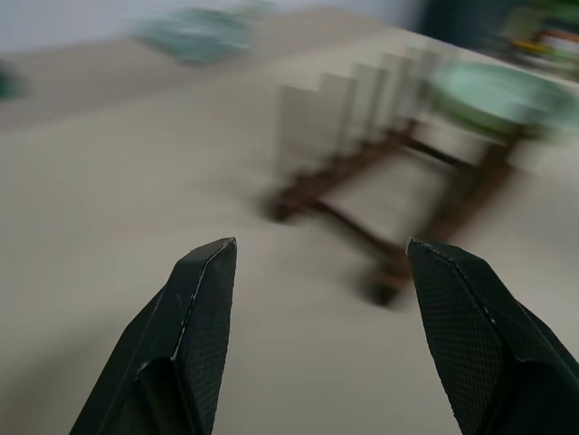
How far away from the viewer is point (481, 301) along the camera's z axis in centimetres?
6.7

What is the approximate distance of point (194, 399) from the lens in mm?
64

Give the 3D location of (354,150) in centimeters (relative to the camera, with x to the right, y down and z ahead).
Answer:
(6.1, -6.5, 34.1)

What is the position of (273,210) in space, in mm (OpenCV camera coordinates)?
(-12, -6, 271)

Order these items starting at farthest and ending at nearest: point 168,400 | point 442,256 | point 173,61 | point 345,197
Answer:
point 173,61, point 345,197, point 442,256, point 168,400

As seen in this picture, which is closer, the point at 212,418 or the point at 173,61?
the point at 212,418

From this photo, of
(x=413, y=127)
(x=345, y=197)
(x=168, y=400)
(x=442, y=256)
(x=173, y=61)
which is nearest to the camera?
(x=168, y=400)

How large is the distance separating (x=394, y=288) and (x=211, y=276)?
0.560 feet

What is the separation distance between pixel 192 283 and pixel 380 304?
6.48 inches

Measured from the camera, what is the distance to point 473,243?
0.26 m

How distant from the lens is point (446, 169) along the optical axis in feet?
1.13

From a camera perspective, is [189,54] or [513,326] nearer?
[513,326]

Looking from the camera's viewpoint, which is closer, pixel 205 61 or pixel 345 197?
pixel 345 197

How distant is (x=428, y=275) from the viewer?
91mm

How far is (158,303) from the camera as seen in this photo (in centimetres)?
6.8

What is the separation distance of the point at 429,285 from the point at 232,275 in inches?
2.03

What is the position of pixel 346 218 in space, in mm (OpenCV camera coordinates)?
(43, 0, 269)

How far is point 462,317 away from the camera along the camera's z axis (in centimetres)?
7.1

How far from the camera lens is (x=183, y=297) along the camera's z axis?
0.07 meters

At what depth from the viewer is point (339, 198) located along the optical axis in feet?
0.95

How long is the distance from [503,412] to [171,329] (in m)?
0.06

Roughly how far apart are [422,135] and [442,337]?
343 millimetres
